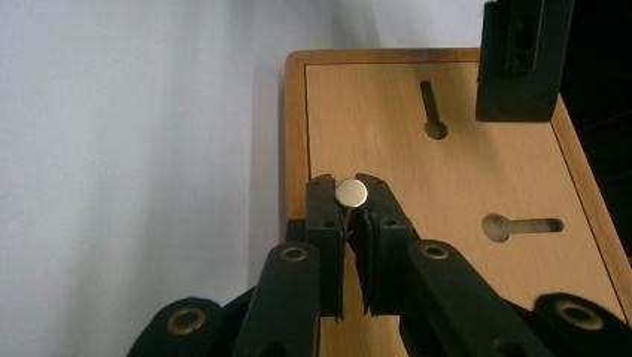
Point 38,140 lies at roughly 0.091 meters from the camera.
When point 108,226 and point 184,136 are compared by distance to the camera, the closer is point 108,226.
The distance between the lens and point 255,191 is 0.127 meters.
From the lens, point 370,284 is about 0.077 meters away.
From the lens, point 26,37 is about 0.098 meters away.
